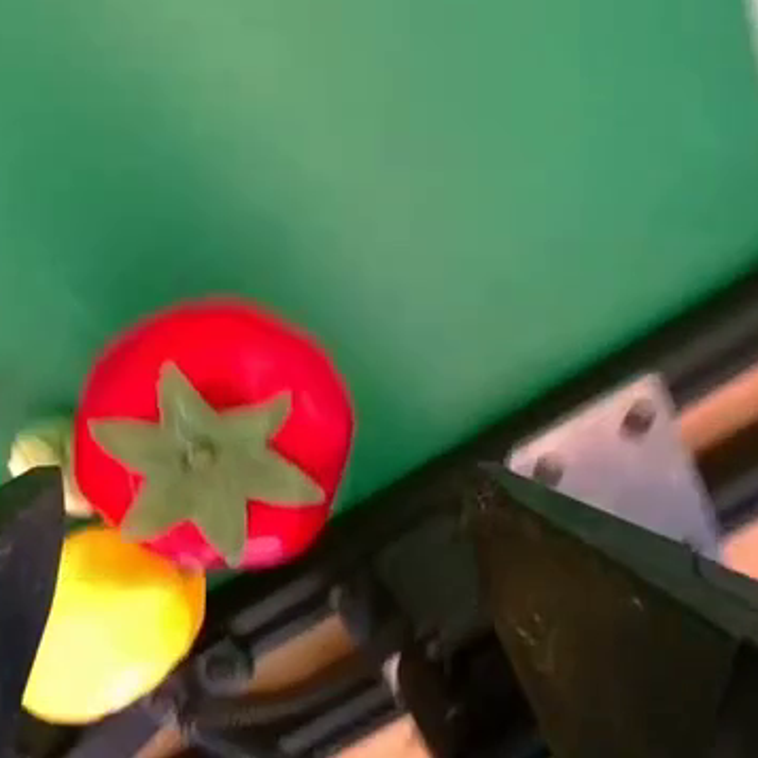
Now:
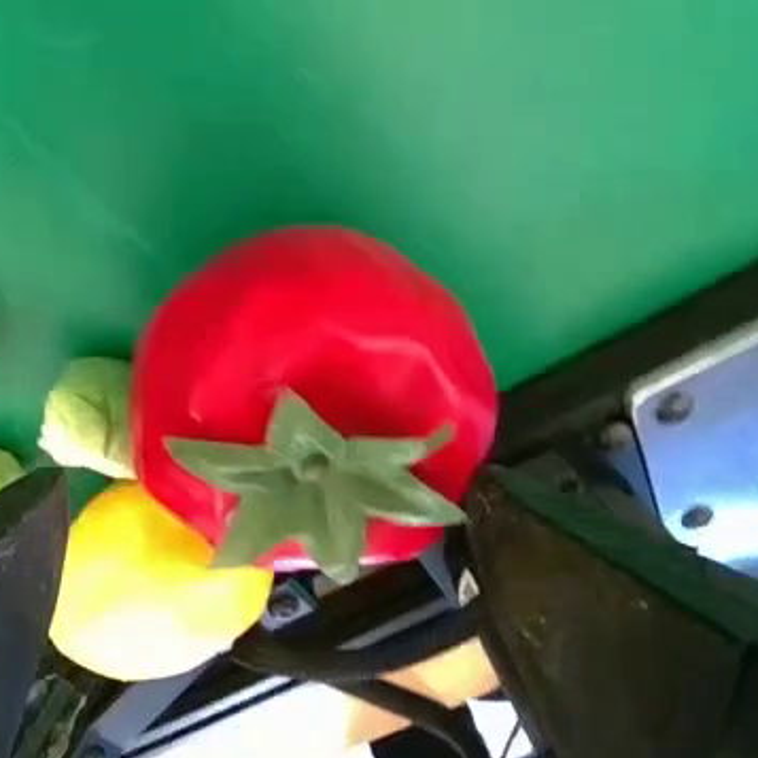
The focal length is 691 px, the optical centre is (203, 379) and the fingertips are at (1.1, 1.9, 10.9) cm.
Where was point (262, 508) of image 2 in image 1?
[162, 486]
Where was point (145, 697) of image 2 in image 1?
[102, 757]
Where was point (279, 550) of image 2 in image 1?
[179, 531]
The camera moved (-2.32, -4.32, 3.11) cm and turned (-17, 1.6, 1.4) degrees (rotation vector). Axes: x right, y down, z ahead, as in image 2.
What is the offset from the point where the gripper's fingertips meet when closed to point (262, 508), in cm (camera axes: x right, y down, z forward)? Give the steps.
Match in image 1: (162, 486)
Lens distortion: small
Corrected for the turn = (162, 486) rotated by (17, -1.6, -1.4) degrees = (143, 281)
Parallax in y = 281 - 508 = -227 px
Pixels from centre = 281 - 379 = -98 px
Depth = (focal length * move down - pixels from centre * move ahead) / parallax = (691 * (-4.32) - (-98) * 3.11) / (-227) = (-2985.12 - (-304.78)) / (-227) = -2680.34 / (-227) = 11.8 cm
Right of the camera = (x - centre x) * depth / focal length = (262 - 203) * 11.8 / 691 = 1.0 cm
Down from the camera = (y - centre y) * depth / focal length = (508 - 379) * 11.8 / 691 = 2.2 cm
Offset = (right, down, depth) - fingertips = (1.0, 2.2, 11.8) - (1.1, 1.9, 10.9) = (-0.1, 0.3, 0.9) cm
Between the fingers? maybe
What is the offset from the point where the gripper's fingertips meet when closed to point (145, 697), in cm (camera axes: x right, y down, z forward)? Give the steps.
Match in image 1: (102, 757)
Lens distortion: small
Corrected for the turn = (102, 757) rotated by (17, -1.6, -1.4) degrees = (100, 525)
Parallax in y = 525 - 697 = -172 px
Pixels from centre = 525 - 379 = 146 px
Depth = (focal length * move down - pixels from centre * move ahead) / parallax = (691 * (-4.32) - 146 * 3.11) / (-172) = (-2985.12 - 454.06) / (-172) = -3439.18 / (-172) = 20.0 cm
Right of the camera = (x - centre x) * depth / focal length = (145 - 203) * 20.0 / 691 = -1.7 cm
Down from the camera = (y - centre y) * depth / focal length = (697 - 379) * 20.0 / 691 = 9.2 cm
Offset = (right, down, depth) - fingertips = (-1.7, 9.2, 20.0) - (1.1, 1.9, 10.9) = (-2.8, 7.3, 9.1) cm
Between the fingers? no
